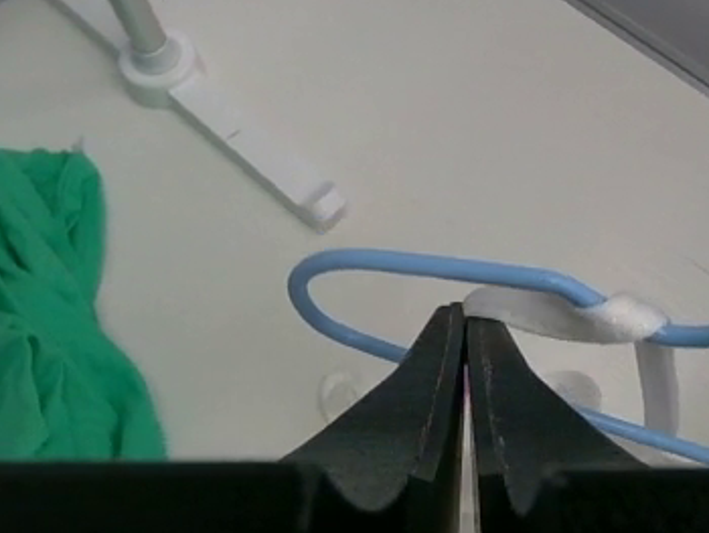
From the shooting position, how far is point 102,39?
2.113ft

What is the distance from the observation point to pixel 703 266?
0.549 meters

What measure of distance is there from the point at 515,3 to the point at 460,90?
0.107 meters

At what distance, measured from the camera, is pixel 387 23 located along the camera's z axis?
2.144 ft

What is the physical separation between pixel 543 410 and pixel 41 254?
48.9cm

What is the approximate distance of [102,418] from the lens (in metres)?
0.492

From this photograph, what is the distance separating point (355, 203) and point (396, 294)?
3.04 inches

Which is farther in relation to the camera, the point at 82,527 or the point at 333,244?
the point at 333,244

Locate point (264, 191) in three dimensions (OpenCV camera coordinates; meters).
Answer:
(-0.063, -0.055, 0.589)

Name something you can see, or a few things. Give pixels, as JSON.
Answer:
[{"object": "white strap", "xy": [562, 315]}]

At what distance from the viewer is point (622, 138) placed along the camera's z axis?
1.959ft

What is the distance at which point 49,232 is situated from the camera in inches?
21.84

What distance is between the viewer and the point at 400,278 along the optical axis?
556mm

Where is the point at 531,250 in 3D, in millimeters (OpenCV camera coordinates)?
(128, -12, 561)

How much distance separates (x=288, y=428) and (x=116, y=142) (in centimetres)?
25.4

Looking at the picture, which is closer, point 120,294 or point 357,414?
point 357,414

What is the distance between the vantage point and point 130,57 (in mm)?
609

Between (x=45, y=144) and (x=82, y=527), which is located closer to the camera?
(x=82, y=527)
